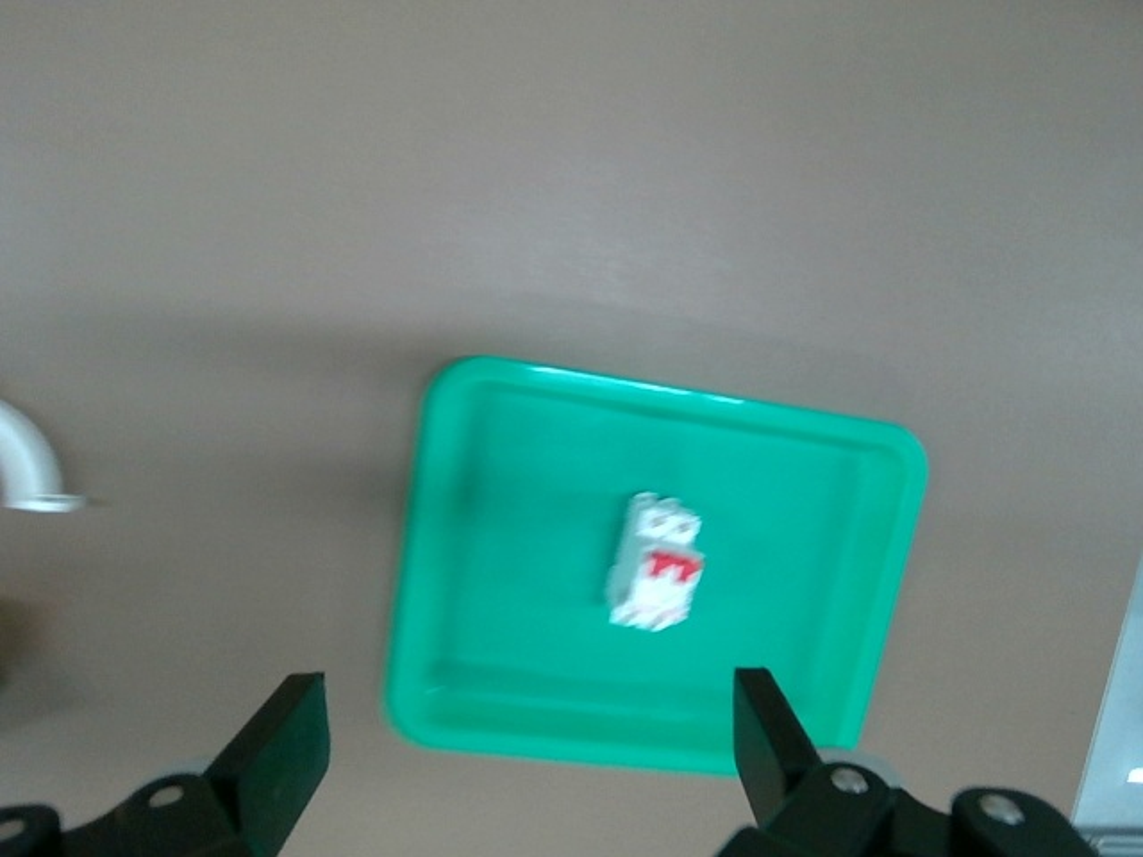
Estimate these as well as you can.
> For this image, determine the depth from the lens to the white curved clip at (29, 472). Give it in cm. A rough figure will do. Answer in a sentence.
It's 41 centimetres away.
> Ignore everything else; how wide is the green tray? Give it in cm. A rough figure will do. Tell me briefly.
Just about 33 centimetres.
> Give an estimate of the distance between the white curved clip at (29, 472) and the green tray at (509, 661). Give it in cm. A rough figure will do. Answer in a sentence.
I'd say 32 centimetres.
